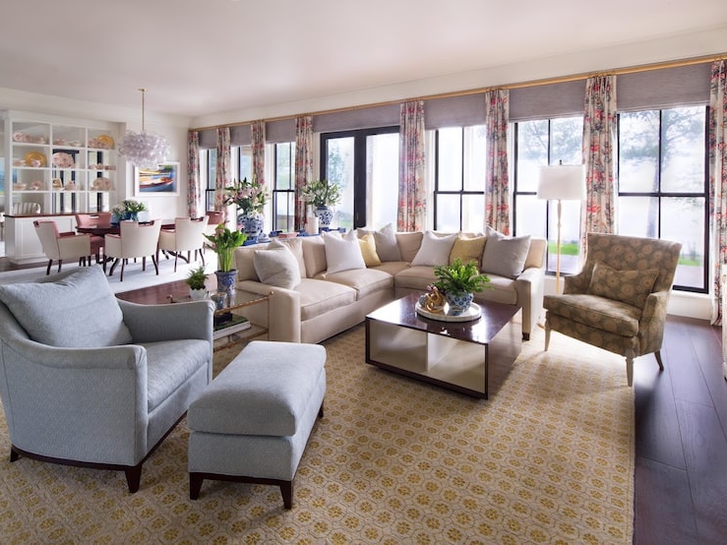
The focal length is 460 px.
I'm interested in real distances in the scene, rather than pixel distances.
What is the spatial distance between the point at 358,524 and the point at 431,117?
19.6 feet

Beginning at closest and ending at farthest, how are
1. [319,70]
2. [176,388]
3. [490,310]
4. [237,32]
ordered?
[176,388] < [490,310] < [237,32] < [319,70]

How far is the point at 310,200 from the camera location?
24.8 ft

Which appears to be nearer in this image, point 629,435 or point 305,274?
point 629,435

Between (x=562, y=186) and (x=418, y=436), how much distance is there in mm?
3195

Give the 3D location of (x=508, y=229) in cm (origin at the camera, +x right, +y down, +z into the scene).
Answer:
(194, -58, 615)

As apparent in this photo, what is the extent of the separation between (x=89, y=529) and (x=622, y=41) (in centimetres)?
646

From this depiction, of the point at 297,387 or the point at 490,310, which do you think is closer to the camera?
the point at 297,387

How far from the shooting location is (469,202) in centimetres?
680

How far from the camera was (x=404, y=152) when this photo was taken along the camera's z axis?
6.98 m

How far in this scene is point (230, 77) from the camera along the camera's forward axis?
22.4 ft

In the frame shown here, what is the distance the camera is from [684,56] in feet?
16.3

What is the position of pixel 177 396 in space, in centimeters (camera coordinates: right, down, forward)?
(-101, 67, 246)

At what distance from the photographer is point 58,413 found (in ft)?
6.93

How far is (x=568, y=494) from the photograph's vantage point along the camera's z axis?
2201 mm

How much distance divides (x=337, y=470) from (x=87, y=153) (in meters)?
9.85

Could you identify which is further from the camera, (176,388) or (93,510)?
(176,388)

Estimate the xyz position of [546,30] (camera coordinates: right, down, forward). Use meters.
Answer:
(1.95, -2.57, 4.88)

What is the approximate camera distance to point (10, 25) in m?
4.78

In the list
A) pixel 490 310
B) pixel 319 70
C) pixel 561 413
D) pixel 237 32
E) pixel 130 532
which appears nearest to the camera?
pixel 130 532

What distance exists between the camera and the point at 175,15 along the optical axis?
4462mm

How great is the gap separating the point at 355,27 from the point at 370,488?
443cm

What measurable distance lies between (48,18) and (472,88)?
504cm
